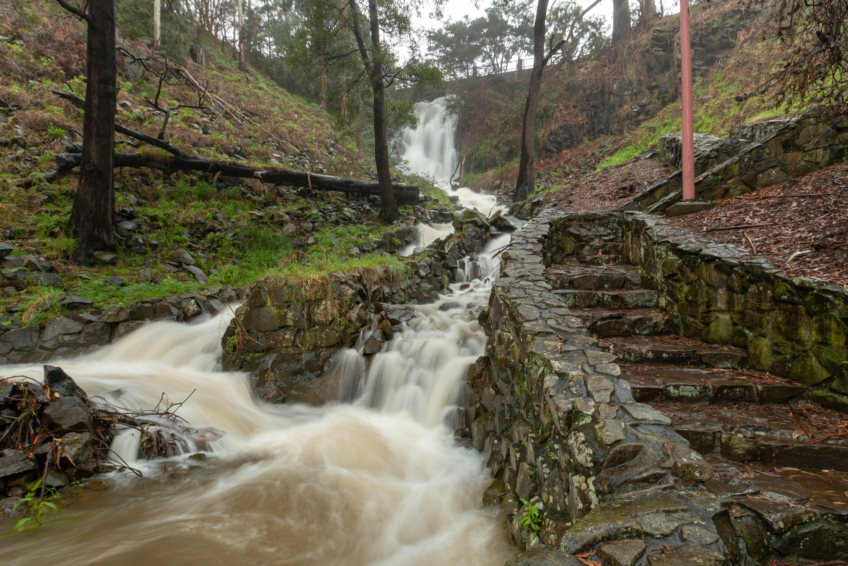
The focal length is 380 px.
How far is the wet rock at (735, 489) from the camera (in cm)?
222.1
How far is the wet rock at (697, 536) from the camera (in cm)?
159.6
